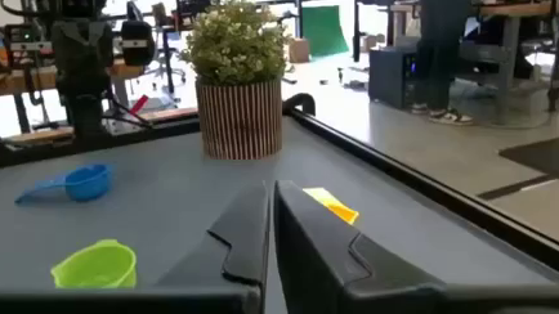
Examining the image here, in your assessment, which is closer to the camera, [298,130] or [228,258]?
[228,258]

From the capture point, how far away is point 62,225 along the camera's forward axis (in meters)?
0.47

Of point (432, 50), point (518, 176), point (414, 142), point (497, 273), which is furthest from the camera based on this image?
point (432, 50)

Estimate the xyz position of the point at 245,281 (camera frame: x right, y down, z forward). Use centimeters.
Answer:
(-0.5, 1.8, 6.1)

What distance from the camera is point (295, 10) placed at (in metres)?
4.61

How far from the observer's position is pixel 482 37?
3319 millimetres

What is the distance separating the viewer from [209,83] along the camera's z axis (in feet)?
2.00

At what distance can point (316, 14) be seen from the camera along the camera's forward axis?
4.48 m

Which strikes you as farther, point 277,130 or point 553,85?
point 553,85

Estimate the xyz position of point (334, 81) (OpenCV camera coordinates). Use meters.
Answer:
(0.557, -0.786, 4.443)

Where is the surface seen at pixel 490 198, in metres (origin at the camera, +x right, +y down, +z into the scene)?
(1.059, 0.209, 2.267)

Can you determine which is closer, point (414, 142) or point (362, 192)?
point (362, 192)

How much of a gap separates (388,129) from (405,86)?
559mm

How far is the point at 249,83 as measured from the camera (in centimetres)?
60.2

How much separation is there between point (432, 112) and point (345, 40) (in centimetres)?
150.9

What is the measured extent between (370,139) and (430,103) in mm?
847

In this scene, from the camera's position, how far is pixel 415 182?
0.53 m

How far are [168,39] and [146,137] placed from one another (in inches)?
116.87

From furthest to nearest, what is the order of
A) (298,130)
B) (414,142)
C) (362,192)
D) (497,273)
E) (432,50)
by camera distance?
(432,50), (414,142), (298,130), (362,192), (497,273)

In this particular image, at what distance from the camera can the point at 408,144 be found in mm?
2947

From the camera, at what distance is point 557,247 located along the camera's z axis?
38.9 centimetres

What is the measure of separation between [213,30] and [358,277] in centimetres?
56.9

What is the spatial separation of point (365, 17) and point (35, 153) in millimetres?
4105
